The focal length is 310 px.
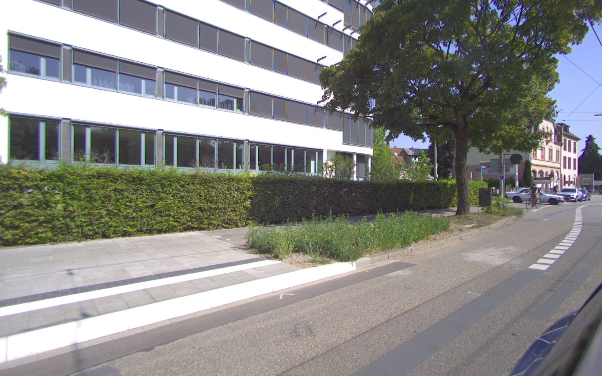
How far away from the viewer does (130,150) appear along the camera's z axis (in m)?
19.8

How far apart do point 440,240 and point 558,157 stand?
212 feet

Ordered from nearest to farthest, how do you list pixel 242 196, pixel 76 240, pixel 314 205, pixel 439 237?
pixel 76 240
pixel 439 237
pixel 242 196
pixel 314 205

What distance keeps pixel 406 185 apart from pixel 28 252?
597 inches

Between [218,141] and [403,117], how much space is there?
46.4ft

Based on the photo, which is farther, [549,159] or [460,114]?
[549,159]

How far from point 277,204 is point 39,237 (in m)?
6.51

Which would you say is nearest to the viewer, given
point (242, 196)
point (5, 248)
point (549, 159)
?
point (5, 248)

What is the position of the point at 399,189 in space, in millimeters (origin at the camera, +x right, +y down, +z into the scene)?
(5249, 229, 15990)

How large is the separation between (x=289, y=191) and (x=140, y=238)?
206 inches

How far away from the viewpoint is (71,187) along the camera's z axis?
7.23 m

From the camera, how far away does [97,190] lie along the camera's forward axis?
7.43m

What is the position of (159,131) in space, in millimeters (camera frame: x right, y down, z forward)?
(-7122, -2617, 16085)

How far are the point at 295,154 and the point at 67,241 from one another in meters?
18.9

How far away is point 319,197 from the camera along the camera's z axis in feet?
40.6

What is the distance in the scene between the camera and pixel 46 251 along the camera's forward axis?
6.34 metres

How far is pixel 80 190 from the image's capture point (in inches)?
288

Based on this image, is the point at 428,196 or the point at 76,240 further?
the point at 428,196

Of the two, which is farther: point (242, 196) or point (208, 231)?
point (242, 196)

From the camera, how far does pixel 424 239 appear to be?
845 centimetres

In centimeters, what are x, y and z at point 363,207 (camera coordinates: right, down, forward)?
(306, 104, 1425)

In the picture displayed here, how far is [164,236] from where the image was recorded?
27.0 feet

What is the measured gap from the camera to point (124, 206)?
7926mm
